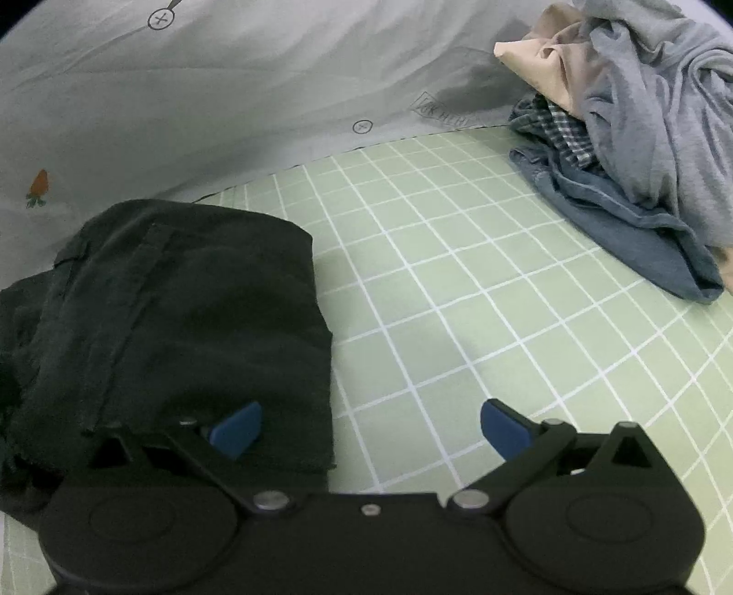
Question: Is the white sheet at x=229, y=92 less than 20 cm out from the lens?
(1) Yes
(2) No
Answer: 2

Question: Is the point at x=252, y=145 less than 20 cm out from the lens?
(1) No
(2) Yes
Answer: 1

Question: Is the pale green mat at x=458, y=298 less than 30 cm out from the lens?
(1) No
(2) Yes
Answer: 2

